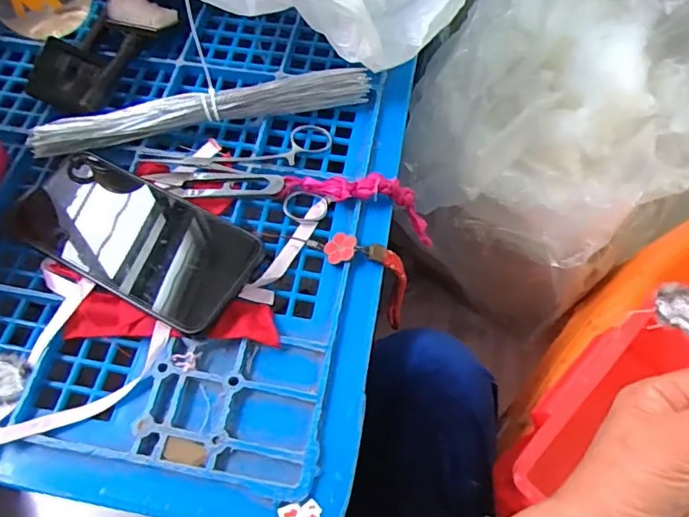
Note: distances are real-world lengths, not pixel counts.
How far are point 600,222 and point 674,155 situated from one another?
0.511 feet

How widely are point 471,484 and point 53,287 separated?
312 mm

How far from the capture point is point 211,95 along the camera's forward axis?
1.336 feet

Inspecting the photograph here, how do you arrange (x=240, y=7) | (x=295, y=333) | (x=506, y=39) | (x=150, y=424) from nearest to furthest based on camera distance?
(x=150, y=424) < (x=295, y=333) < (x=240, y=7) < (x=506, y=39)

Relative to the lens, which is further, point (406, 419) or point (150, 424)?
point (406, 419)

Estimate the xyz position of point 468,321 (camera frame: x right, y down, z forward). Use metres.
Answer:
(0.202, 0.103, 0.893)

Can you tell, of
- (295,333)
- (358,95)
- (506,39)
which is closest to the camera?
(295,333)

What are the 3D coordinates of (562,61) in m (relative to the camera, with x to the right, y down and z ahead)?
(0.272, -0.246, 0.671)

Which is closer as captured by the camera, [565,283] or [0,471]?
[0,471]

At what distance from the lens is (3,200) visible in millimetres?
405

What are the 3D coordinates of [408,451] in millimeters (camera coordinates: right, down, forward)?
(43, 127, 363)

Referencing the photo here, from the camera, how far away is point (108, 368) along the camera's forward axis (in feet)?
1.14

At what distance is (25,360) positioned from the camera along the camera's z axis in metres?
0.34

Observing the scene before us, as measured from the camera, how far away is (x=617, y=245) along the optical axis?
0.65 metres

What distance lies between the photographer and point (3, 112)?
0.44 meters

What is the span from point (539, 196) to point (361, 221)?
0.31 m

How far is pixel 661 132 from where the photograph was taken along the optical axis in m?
0.61

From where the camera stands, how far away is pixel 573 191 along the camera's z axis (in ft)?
1.96

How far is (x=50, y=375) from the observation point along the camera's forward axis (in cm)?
34.2

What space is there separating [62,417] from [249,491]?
0.12 metres

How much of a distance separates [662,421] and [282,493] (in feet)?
0.68

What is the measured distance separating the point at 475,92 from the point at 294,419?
1.317ft

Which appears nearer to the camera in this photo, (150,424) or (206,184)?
(150,424)
